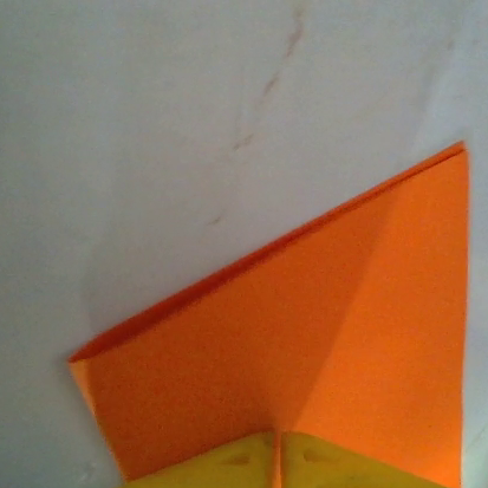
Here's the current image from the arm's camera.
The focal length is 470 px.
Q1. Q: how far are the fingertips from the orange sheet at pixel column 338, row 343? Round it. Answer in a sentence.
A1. Measured from the fingertips, the orange sheet at pixel column 338, row 343 is 0.03 metres away.

